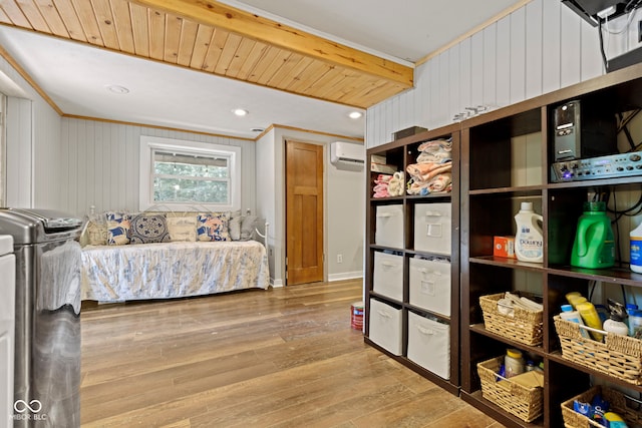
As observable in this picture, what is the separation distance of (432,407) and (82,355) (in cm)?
236

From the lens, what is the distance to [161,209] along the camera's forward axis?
4.17 m

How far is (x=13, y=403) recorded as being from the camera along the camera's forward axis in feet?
2.12

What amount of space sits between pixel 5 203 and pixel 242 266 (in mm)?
2255

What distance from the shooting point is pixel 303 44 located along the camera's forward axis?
1.89m

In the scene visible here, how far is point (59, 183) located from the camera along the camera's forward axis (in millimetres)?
3605

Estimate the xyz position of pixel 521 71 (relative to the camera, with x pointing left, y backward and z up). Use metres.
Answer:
(-1.10, -1.64, 0.78)

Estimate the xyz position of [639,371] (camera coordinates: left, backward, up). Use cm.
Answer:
(-108, -100, -53)

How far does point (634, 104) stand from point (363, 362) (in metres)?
1.96

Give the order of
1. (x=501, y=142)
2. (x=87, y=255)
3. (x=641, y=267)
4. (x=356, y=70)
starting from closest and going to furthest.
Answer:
(x=641, y=267) → (x=501, y=142) → (x=356, y=70) → (x=87, y=255)

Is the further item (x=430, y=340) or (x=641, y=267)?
(x=430, y=340)

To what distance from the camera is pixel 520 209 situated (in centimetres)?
161

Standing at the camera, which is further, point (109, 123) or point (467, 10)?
point (109, 123)

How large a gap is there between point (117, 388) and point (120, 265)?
6.23ft

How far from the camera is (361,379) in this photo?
6.00ft

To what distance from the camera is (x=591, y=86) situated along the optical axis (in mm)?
1139

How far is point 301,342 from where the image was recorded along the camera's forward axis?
7.72ft

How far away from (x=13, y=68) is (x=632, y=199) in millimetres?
3981

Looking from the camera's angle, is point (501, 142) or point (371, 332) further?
point (371, 332)

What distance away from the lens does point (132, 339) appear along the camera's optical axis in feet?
7.93

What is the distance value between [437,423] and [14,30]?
3.30 m

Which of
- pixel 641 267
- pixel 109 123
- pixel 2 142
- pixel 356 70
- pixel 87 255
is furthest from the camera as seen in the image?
pixel 109 123

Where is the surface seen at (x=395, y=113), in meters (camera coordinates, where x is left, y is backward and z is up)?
(-0.62, -2.47, 0.83)
